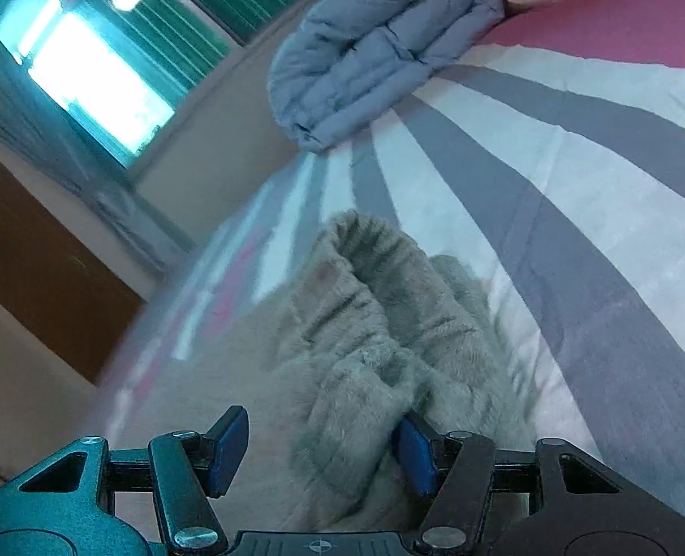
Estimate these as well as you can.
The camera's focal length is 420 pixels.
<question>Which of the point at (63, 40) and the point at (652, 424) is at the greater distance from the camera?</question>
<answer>The point at (63, 40).</answer>
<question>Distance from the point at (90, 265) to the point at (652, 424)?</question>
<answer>Somewhere around 2260 mm.</answer>
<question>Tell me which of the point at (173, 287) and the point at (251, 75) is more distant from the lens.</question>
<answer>My answer is the point at (251, 75).</answer>
